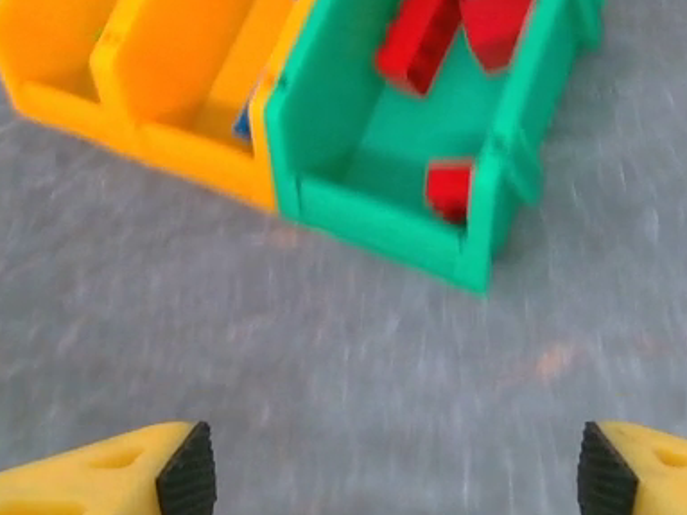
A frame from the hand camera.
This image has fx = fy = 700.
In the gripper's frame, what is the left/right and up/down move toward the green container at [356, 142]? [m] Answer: left 0.021, down 0.077
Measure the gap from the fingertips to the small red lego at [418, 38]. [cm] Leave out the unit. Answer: 29.8
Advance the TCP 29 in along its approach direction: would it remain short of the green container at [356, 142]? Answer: no
